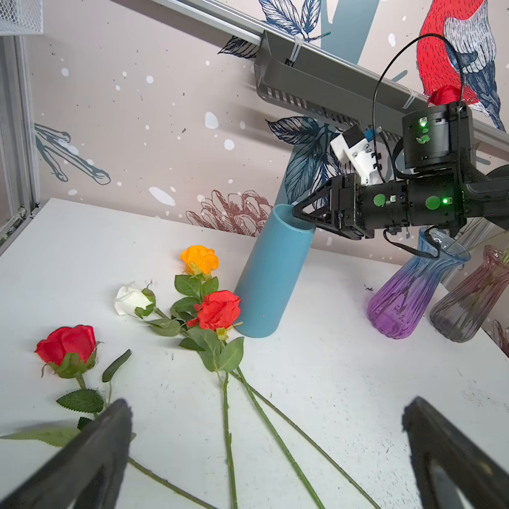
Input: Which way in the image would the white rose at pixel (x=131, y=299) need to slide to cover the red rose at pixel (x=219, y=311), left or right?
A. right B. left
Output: A.
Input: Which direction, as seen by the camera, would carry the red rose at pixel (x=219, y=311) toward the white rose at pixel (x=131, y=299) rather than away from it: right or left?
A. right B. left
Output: B.
